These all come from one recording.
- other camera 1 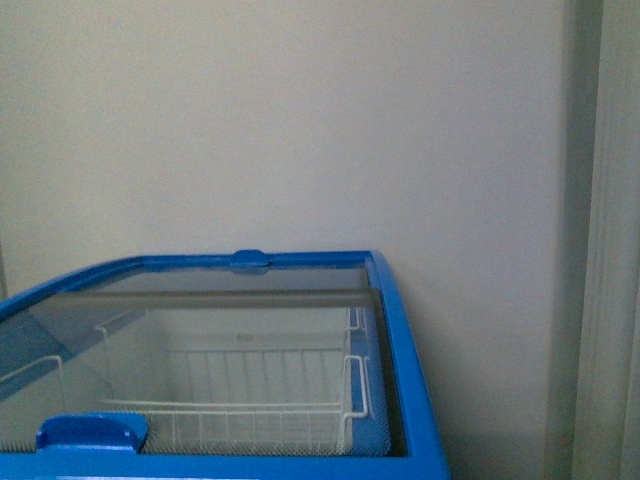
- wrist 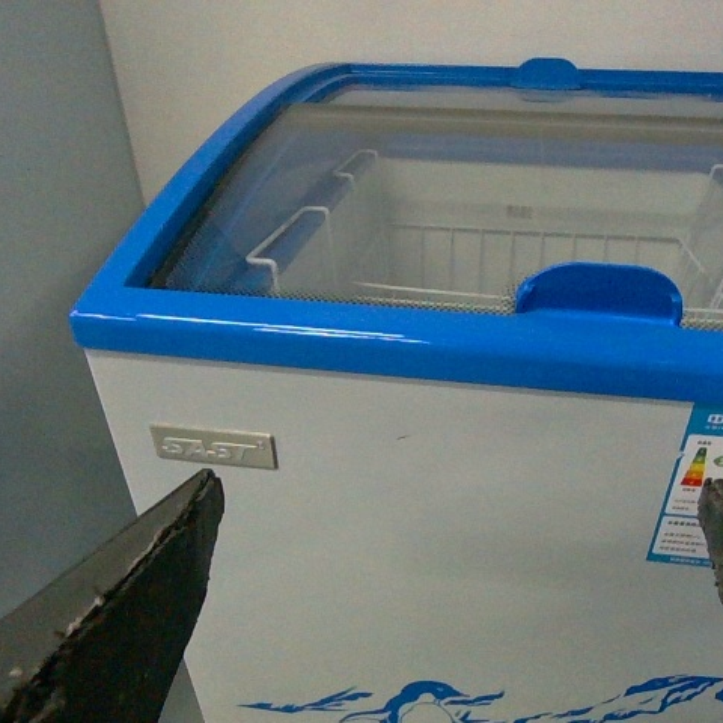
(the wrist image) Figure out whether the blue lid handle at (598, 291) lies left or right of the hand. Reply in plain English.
The blue lid handle at (598, 291)? right.
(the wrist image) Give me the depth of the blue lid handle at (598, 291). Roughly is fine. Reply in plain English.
Its depth is about 28 cm.
